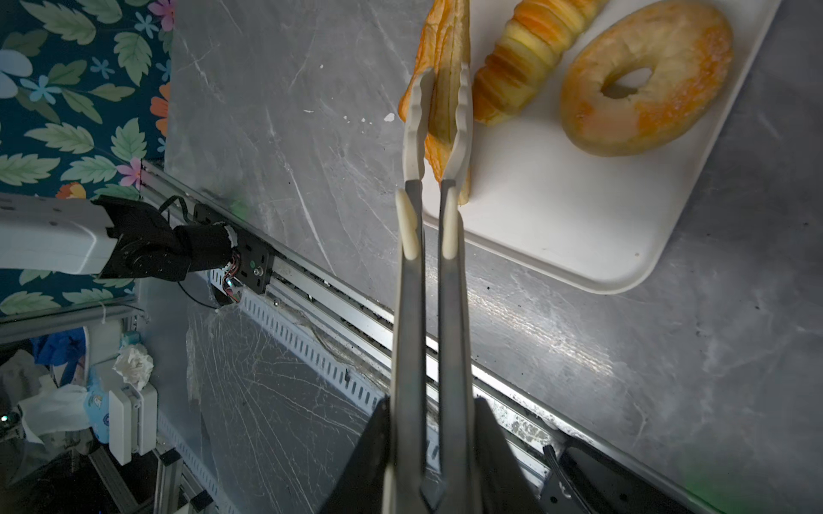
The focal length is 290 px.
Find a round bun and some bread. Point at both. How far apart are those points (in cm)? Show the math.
Round bun: pixel (675, 36), depth ≈ 17.5 cm
Bread: pixel (547, 24), depth ≈ 20.9 cm
Gap across the image ≈ 7.2 cm
Depth gap = 20.9 − 17.5 = 3.4 cm
Straight-line distance = √(gap across the image² + depth gap²) = √(7.2² + 3.4²) = 8.0 cm
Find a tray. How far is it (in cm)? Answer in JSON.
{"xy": [572, 213], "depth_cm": 23.9}
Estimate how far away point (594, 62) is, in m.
0.196
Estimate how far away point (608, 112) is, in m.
0.192
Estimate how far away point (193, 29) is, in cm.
46.2
